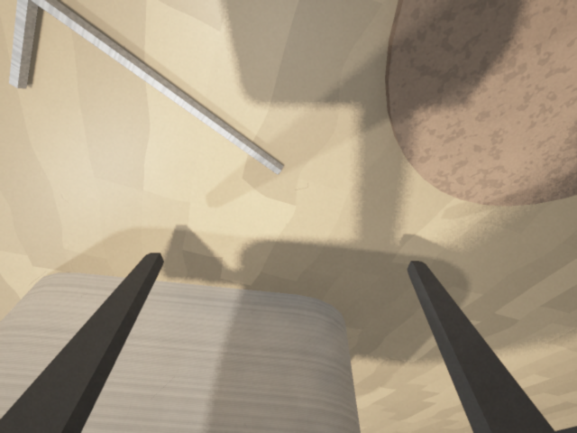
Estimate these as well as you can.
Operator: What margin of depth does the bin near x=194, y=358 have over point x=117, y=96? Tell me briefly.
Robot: About 1.3 inches.
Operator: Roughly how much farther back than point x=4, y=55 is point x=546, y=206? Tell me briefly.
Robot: Looks like 1.0 inches.
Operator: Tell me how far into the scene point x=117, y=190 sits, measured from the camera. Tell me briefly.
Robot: Roughly 4.1 inches from the viewpoint.
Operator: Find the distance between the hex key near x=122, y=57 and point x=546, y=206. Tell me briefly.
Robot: About 6.0 inches apart.
